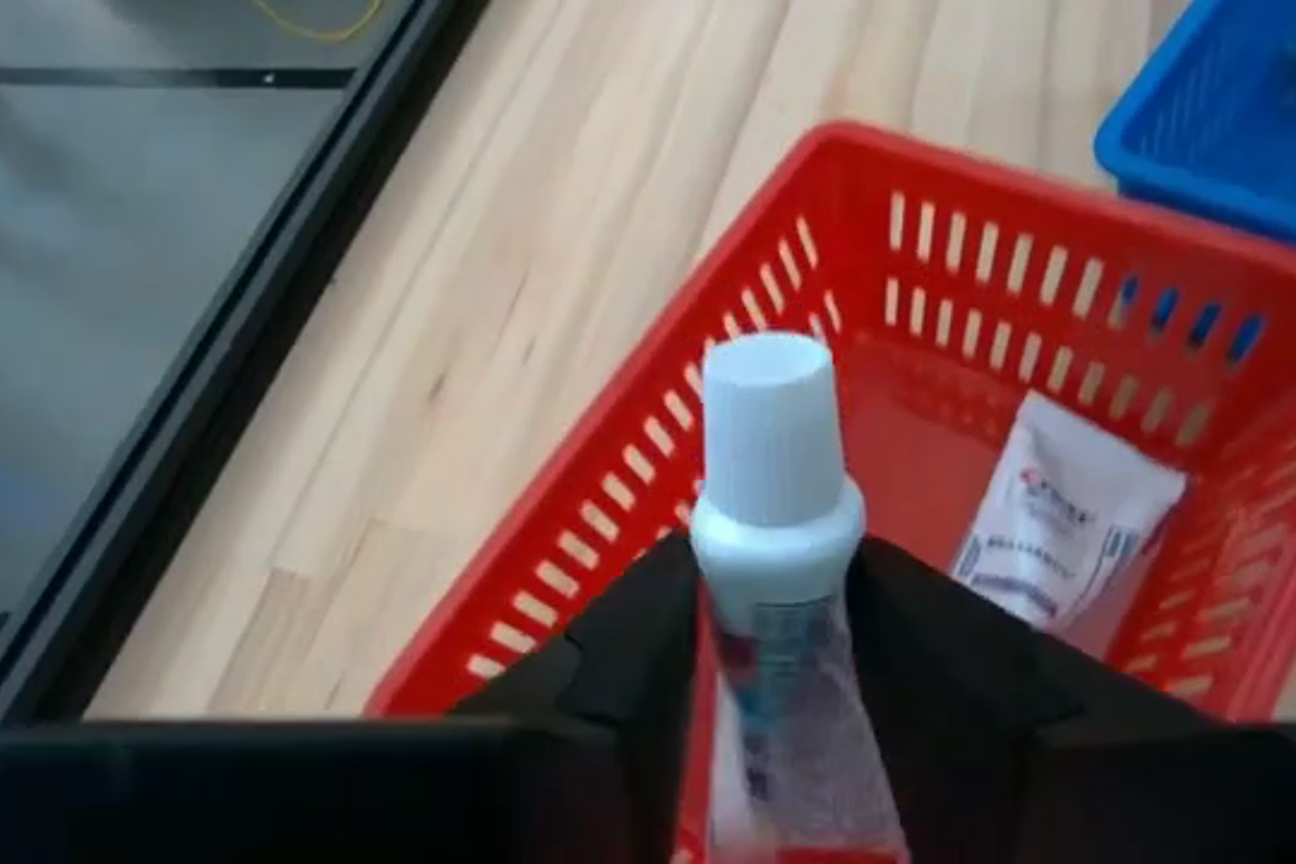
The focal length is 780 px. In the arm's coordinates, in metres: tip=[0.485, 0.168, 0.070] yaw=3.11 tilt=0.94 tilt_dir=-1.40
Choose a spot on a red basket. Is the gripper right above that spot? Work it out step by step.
Red basket: at (1179, 313)
Spot straight below the gripper: (776, 574)
Gap right in the picture ≈ 0.072 m
Gap up in the picture ≈ 0.051 m
Picture right, in the arm's axes = (cos(yaw), sin(yaw)) = (cos(3.11), sin(3.11)) = (-1.000, 0.032)
Picture up, in the arm's axes = (-sin(yaw), cos(yaw)) = (-0.032, -1.000)
Move = gap right × picture right + gap up × picture up = 0.072 × (-1.000, 0.032) + 0.051 × (-0.032, -1.000) = (-0.074, -0.049) m
Target = tip + move = (0.485, 0.168) + (-0.074, -0.049) = (0.411, 0.119) m
Distance to move = √((-0.074)² + (-0.049)²) = 0.089 m
Lined up (within 0.02 m)? 0.089 ≥ 0.02, so no
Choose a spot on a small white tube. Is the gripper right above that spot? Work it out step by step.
Small white tube: at (769, 577)
Spot straight below the gripper: (776, 574)
Gap right in the picture ≈ 0.003 m
Gap up in the picture ≈ -0.009 m
Picture right, in the arm's axes = (cos(yaw), sin(yaw)) = (cos(3.11), sin(3.11)) = (-1.000, 0.032)
Picture up, in the arm's axes = (-sin(yaw), cos(yaw)) = (-0.032, -1.000)
Move = gap right × picture right + gap up × picture up = 0.003 × (-1.000, 0.032) + (-0.009) × (-0.032, -1.000) = (-0.003, 0.009) m
Target = tip + move = (0.485, 0.168) + (-0.003, 0.009) = (0.482, 0.177) m
Distance to move = √((-0.003)² + 0.009²) = 0.009 m
Lined up (within 0.02 m)? 0.009 < 0.02, so yes
